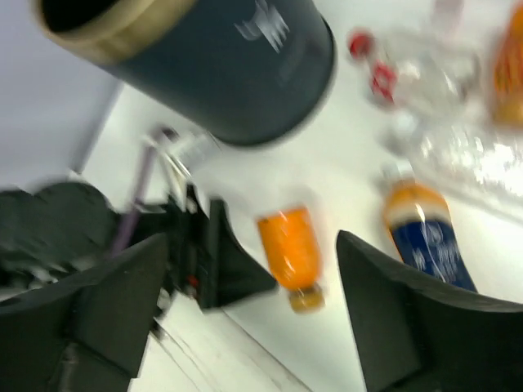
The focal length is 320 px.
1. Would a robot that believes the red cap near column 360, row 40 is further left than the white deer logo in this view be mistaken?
yes
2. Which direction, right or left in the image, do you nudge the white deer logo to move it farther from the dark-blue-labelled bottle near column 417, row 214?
left
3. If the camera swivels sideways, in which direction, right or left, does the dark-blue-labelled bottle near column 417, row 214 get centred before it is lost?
right
